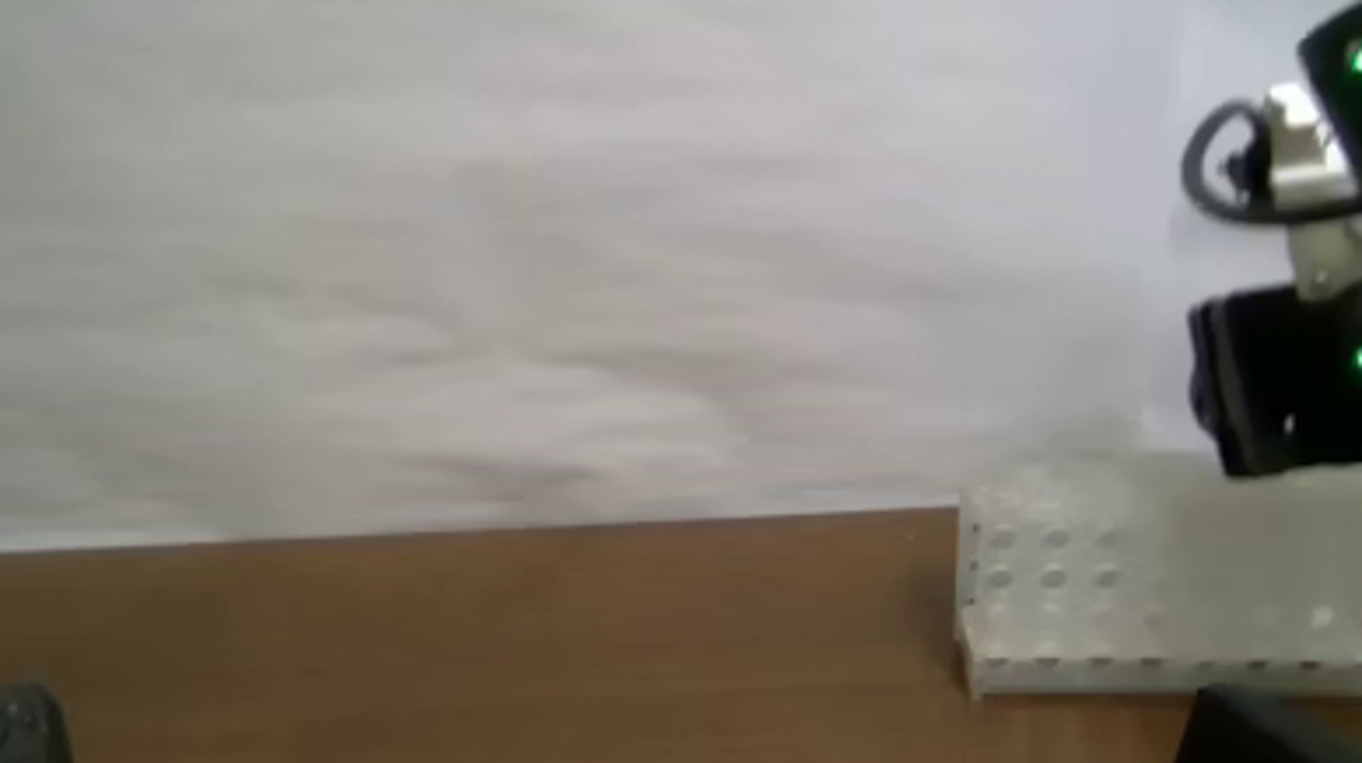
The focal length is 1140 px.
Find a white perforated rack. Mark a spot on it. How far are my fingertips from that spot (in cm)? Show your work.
Where the fingertips would meet: at (615, 755), depth ≈ 9.6 cm
White perforated rack: at (1153, 579), depth ≈ 48.8 cm
Forward = object depth − fingertip depth = 48.8 − 9.6 = 39.2 cm
Right of the fingertips ≈ 23.4 cm
Down from the fingertips ≈ 7.0 cm
Straight-line distance = √(forward² + right² + down²) = √(39.2² + 23.4² + 7.0²) = 46.2 cm
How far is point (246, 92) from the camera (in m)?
0.625
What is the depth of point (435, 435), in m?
0.683
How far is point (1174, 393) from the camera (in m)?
0.660
